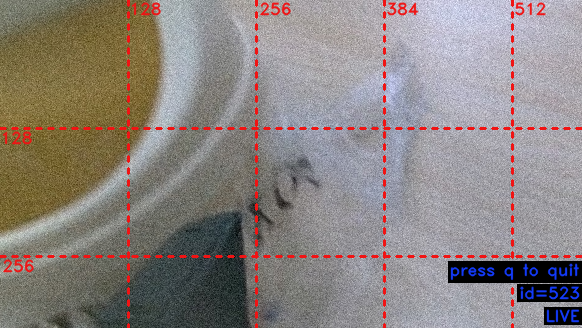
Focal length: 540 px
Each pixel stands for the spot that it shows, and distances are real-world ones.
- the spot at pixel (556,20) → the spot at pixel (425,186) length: 18.3 cm
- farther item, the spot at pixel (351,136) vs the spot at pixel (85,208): the spot at pixel (351,136)
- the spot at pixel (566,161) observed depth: 29.1 cm
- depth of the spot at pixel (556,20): 38.0 cm
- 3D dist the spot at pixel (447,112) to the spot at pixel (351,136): 6.7 cm
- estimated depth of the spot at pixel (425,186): 30.5 cm
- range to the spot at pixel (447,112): 34.2 cm
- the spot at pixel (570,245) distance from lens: 25.4 cm
